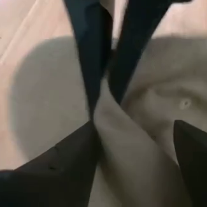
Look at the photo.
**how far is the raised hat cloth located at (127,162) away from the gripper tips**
about 0.022 m

